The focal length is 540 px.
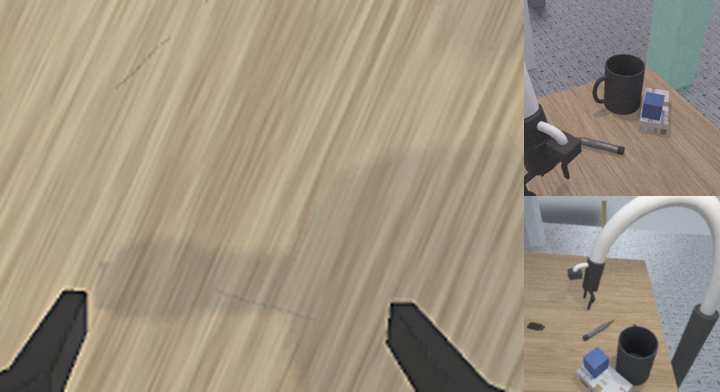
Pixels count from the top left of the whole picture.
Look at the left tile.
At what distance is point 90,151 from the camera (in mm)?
127

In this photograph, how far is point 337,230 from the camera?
0.439ft

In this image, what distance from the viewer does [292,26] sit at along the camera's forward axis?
0.13 m

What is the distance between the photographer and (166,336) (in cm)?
13.0

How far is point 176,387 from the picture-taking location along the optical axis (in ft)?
0.43

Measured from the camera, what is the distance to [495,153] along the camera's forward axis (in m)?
0.14
